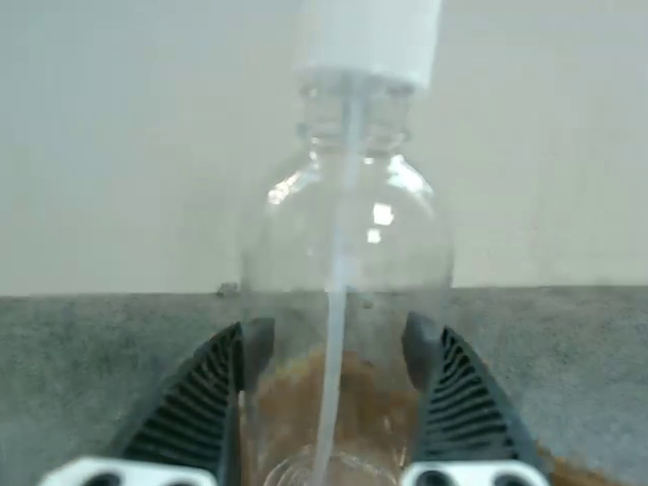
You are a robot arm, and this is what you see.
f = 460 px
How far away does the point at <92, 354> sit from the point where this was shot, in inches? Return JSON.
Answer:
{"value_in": 9.5}
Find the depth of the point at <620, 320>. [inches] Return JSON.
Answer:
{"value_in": 10.7}
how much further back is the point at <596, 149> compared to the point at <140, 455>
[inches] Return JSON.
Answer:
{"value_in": 7.8}
